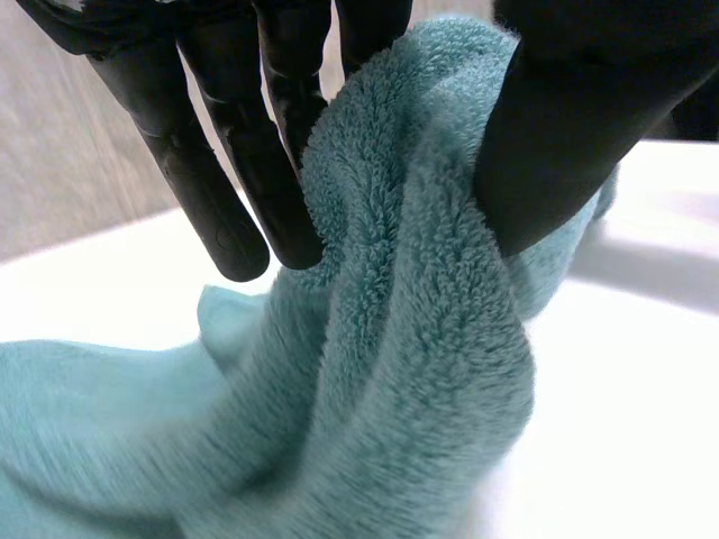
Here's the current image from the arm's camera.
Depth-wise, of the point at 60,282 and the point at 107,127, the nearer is the point at 60,282.
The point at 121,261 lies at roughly 0.546 m from the camera.
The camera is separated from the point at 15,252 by 0.597 m.
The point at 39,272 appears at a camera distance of 0.547 m.
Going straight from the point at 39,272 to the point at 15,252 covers 0.091 m.
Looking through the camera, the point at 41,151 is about 0.585 m away.
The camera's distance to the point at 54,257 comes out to 0.589 m.
